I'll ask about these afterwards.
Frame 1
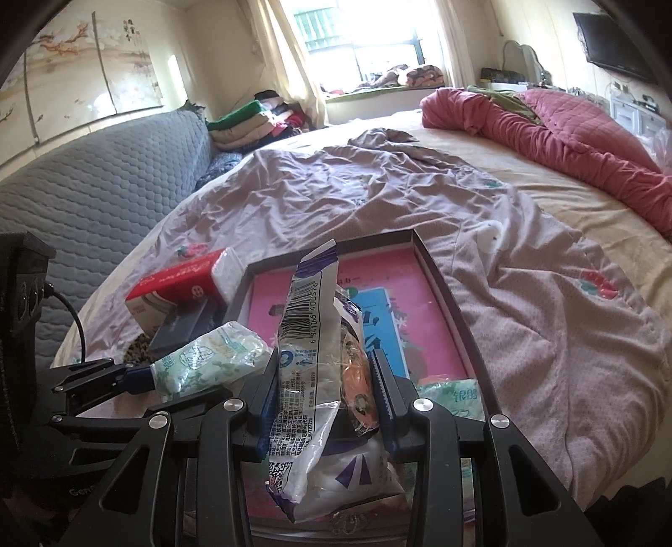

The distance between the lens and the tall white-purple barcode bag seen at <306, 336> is 10 centimeters.
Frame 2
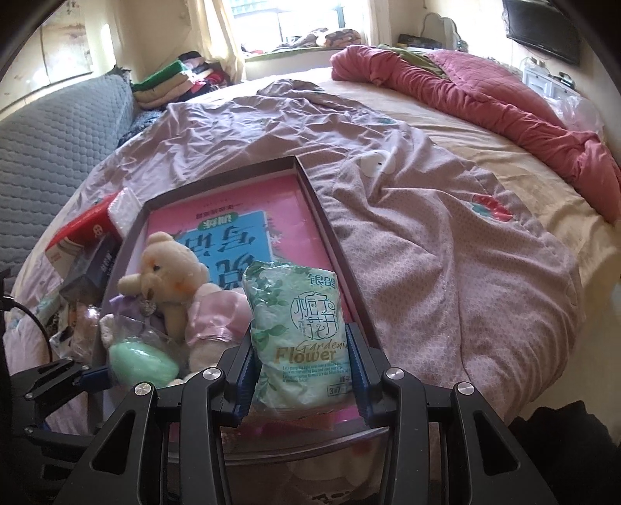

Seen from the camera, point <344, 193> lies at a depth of 25 centimeters.
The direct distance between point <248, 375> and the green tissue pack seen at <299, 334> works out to 3 centimeters.
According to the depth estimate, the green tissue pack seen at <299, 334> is 10 centimeters from the camera.
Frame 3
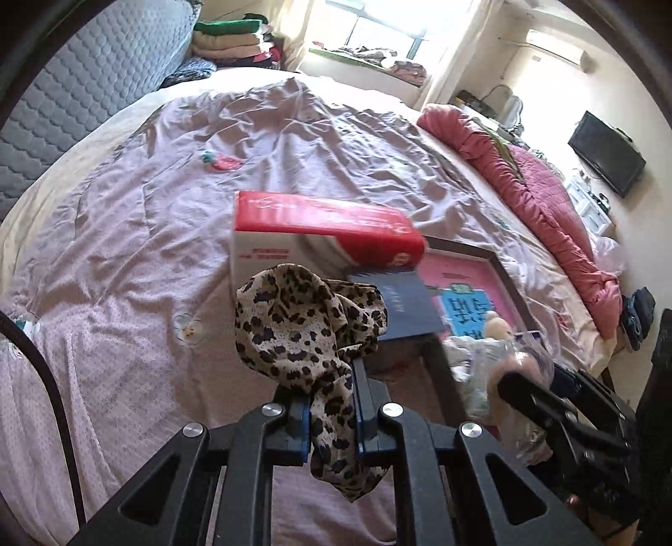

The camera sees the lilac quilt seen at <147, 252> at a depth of 22 centimeters.
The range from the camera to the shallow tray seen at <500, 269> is 37 centimeters.
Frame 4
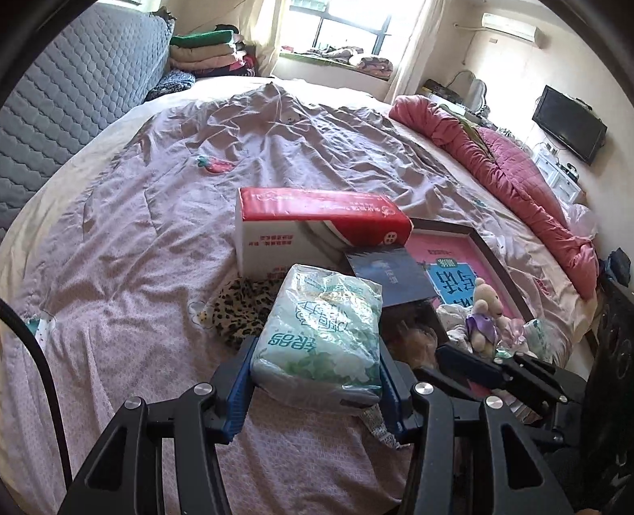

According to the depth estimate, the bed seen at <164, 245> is 25 centimeters from the camera.
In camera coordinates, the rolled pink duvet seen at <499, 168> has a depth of 79 centimeters.
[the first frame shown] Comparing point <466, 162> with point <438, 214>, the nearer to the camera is point <438, 214>.
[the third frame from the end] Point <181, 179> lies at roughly 37 centimeters from the camera.
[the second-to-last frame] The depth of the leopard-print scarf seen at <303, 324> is 10 centimeters.
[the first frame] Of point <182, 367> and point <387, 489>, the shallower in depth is point <387, 489>.
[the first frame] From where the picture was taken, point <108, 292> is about 51 centimeters away.
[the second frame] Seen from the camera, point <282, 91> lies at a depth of 61 centimeters.
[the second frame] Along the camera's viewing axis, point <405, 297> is 17 centimeters out.
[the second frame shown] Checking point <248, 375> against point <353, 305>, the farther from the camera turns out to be point <353, 305>.
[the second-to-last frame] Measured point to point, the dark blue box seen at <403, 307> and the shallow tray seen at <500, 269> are 29 centimeters apart.
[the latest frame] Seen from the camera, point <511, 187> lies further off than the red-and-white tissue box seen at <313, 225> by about 48 centimeters.
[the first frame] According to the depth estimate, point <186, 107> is 137 centimeters from the camera.
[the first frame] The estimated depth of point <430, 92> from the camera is 214 centimeters.
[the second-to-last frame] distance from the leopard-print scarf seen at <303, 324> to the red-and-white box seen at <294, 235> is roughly 11 centimeters
